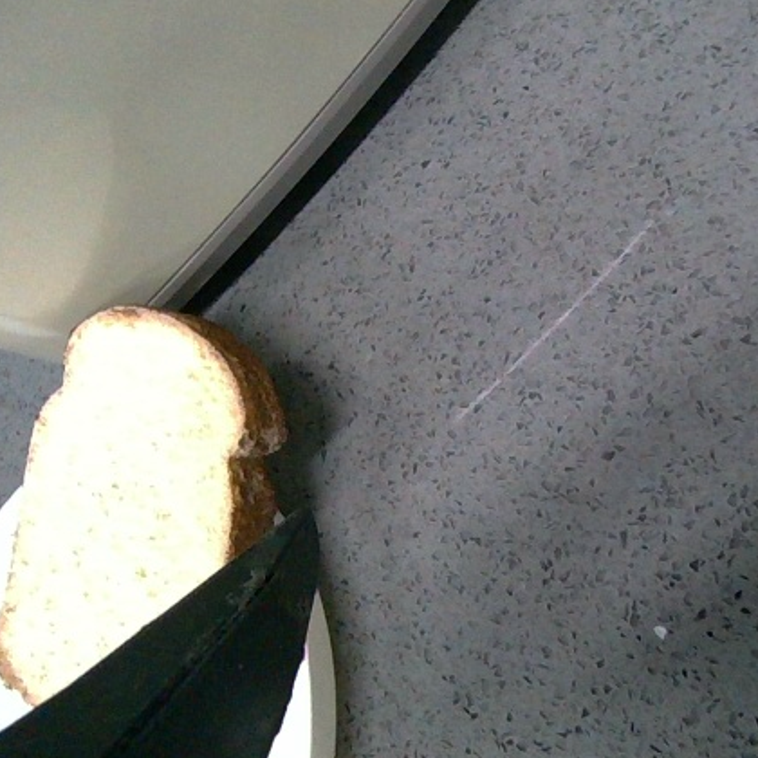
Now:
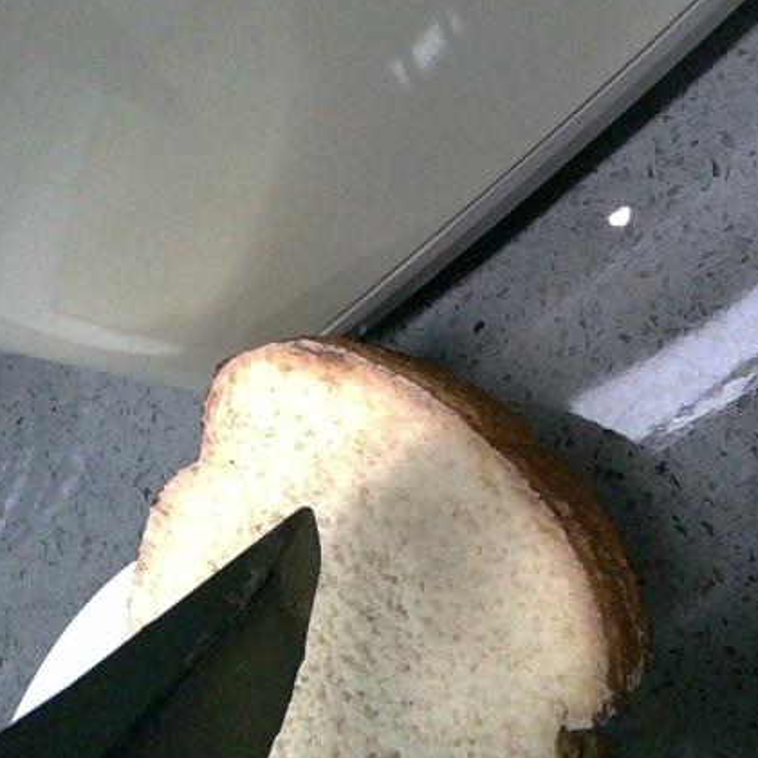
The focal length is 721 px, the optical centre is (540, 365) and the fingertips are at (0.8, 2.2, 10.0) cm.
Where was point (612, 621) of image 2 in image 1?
[250, 401]
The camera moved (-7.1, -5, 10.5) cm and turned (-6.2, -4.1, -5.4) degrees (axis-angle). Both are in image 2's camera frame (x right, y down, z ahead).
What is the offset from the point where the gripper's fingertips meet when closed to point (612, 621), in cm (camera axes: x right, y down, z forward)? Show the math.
Same point in image 1: (250, 401)
Lens distortion: small
Corrected for the turn = (250, 401) rotated by (6.2, 4.1, 5.4) degrees = (309, 299)
Disparity in y = 299 − 621 = -322 px
Pixels from centre = 299 − 365 = -66 px
Depth = (focal length × move down − pixels from centre × move ahead) / disparity = (721 × (-5) − (-66) × 10.5) / (-322) = (-3605 − (-693)) / (-322) = -2912 / (-322) = 9.0 cm
Right of the camera = (x − centre x) × depth / focal length = (612 − 540) × 9.0 / 721 = 0.9 cm
Down from the camera = (y − centre y) × depth / focal length = (621 − 365) × 9.0 / 721 = 3.2 cm
From the fingertips = (right, down, depth) − fingertips = (0.9, 3.2, 9.0) − (0.8, 2.2, 10.0) = (0.1, 1.0, -1.0) cm
Would closing now pinch that exact spot? yes
